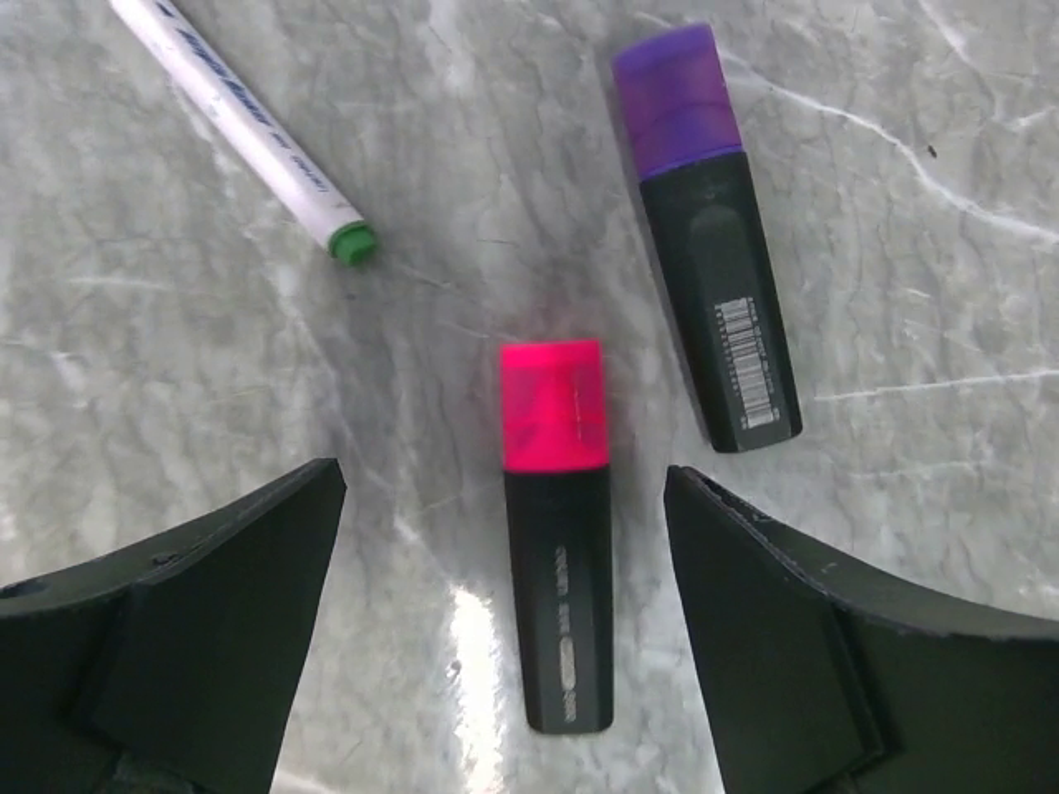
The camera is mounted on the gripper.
What is the longest dimension of the lilac marker near (692,166)? In centimetres, please. 10.4cm
Determine the physical width of the lilac marker near (692,166). In centimetres, please. 2.6cm
What is the direct line distance between the lilac marker near (692,166) and the green cap near (351,243)? In centimetres, please. 8.8cm
The green cap near (351,243) — depth? In centimetres, please. 16.8cm
What's the range from the camera to the lilac marker near (692,166)? In centimetres, please. 15.7cm
